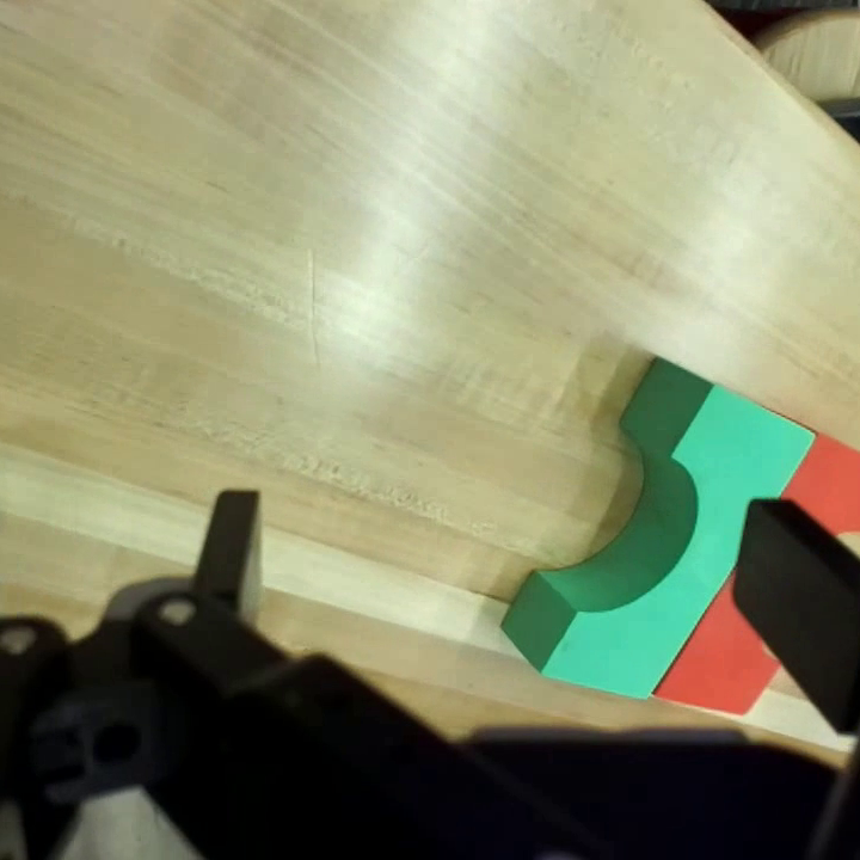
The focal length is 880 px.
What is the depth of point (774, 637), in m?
0.148
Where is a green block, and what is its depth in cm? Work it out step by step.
Position in the image: (604, 613)
Endpoints: (569, 681), (736, 395)
Size in the image = √((736 − 569)² + (681 − 395)²) = 331 px
Real size ≈ 14.8 cm
Distance from the camera = focal length × real size / size in the image = 880 × 14.8 / 331 = 39.3 cm
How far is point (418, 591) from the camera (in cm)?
39.9
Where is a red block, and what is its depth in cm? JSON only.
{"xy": [720, 673], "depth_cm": 43.8}
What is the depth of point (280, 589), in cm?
37.3
